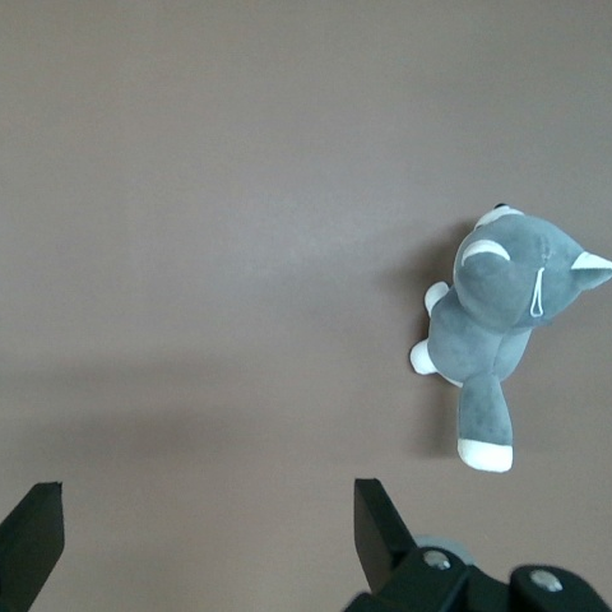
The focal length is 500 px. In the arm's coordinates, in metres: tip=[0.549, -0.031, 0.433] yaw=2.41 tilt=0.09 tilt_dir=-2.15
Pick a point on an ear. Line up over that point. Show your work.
Ear: at (590, 270)
Spot straight below the gripper: (235, 348)
Offset right in the picture: about 0.332 m
Offset up in the picture: about 0.081 m
Picture right, in the arm's axes = (cos(yaw), sin(yaw)) = (cos(2.41), sin(2.41)) = (-0.744, 0.668)
Picture up, in the arm's axes = (-sin(yaw), cos(yaw)) = (-0.668, -0.744)
Move = offset right * picture right + offset up * picture up = 0.332 * (-0.744, 0.668) + 0.081 * (-0.668, -0.744) = (-0.301, 0.162) m
Target = tip + move = (0.549, -0.031) + (-0.301, 0.162) = (0.248, 0.131) m
Length of the move = sqrt((-0.301)^2 + 0.162^2) = 0.342 m
Lined up before moving (within 0.02 m)? 0.342 >= 0.02, so no
